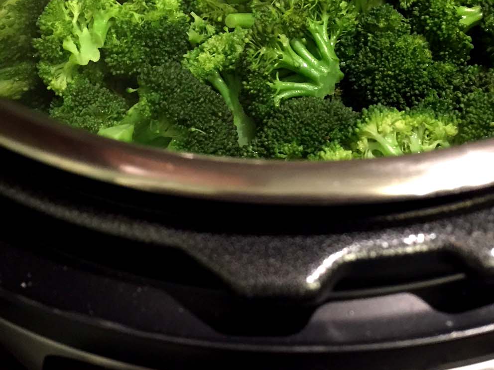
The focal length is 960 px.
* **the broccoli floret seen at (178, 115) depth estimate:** 357 mm
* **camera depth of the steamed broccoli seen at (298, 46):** 381 mm
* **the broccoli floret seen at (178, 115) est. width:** 38 mm
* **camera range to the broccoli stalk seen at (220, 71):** 375 mm
